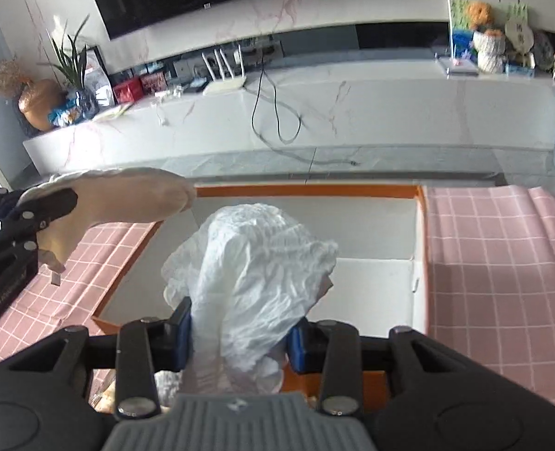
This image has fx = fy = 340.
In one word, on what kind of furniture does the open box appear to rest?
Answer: Table
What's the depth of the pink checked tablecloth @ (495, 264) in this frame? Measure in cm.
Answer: 39
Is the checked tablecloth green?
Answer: No, it is pink.
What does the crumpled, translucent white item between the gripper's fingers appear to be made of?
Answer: It appears to be made of thin plastic.
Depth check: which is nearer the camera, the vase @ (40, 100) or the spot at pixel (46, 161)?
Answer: vase @ (40, 100)
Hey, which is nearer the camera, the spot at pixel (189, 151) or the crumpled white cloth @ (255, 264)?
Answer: crumpled white cloth @ (255, 264)
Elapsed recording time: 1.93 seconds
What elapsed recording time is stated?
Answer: The stated elapsed recording time is 1.93 seconds.
